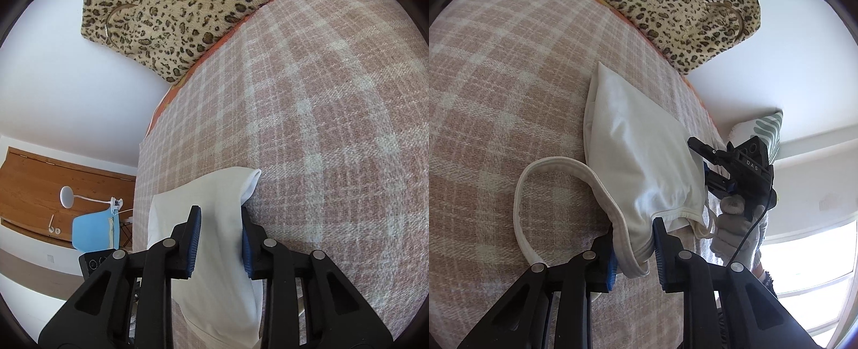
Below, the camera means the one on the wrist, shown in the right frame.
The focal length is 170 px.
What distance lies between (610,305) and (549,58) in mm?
186

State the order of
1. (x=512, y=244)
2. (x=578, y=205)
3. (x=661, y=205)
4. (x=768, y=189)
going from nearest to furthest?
1. (x=512, y=244)
2. (x=578, y=205)
3. (x=661, y=205)
4. (x=768, y=189)

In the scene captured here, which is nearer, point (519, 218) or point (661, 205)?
point (519, 218)

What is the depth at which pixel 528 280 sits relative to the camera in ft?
0.17

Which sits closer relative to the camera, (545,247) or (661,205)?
(545,247)

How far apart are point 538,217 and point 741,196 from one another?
22.2 centimetres

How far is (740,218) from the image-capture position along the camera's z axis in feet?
0.60

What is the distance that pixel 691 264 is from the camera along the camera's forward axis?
0.07m

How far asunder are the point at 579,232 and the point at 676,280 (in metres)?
0.06

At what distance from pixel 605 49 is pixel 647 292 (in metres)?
0.25

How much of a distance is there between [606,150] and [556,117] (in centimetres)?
4.0

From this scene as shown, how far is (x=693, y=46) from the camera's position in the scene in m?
0.32

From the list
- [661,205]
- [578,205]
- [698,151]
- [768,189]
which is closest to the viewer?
[578,205]

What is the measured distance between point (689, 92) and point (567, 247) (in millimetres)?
419

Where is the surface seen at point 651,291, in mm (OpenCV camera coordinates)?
(8, 107, 131)

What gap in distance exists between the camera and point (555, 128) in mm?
92

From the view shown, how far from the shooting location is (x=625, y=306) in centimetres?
10.4

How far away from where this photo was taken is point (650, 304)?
12.6 centimetres

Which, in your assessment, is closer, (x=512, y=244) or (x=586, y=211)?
(x=512, y=244)

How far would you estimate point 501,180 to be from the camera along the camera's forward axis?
61 mm

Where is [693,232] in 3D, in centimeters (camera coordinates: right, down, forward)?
(6.5, 7.4, 20.5)

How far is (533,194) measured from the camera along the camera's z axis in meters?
0.07

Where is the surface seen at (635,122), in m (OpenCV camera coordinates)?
(-0.007, -0.044, 0.141)
